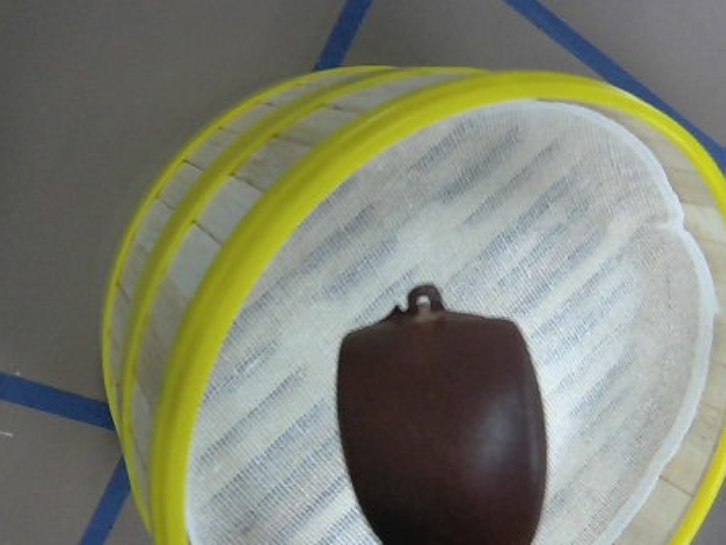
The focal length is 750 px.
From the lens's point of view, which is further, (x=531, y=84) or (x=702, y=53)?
(x=702, y=53)

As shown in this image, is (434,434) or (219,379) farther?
(219,379)

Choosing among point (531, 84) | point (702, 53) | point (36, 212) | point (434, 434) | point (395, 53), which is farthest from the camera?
point (702, 53)

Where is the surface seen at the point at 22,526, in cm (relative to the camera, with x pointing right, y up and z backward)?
(-13.4, -10.0, -30.4)

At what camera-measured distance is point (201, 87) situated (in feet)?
0.95

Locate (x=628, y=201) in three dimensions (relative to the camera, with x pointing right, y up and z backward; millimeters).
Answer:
(99, 26, -277)

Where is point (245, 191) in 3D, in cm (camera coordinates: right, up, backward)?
(-3.2, 2.2, -20.7)

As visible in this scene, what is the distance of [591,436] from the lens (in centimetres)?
30.4

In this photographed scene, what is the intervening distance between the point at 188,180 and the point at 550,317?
141mm

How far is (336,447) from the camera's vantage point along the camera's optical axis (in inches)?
9.98

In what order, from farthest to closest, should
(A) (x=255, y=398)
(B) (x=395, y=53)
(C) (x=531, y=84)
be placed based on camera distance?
(B) (x=395, y=53) > (A) (x=255, y=398) > (C) (x=531, y=84)

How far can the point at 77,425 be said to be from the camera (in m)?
0.30

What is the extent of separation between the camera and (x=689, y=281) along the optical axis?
28.9 cm

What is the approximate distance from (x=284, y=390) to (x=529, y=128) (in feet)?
0.37

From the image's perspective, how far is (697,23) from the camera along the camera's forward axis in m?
0.39

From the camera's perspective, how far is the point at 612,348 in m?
0.30

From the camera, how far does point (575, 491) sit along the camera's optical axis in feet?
1.01

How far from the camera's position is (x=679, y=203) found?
0.894 feet

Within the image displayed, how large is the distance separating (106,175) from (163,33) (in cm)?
5.7

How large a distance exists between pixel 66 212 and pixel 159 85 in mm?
58

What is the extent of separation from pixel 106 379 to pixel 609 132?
204mm

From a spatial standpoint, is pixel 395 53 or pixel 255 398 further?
pixel 395 53

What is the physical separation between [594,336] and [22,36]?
236 millimetres
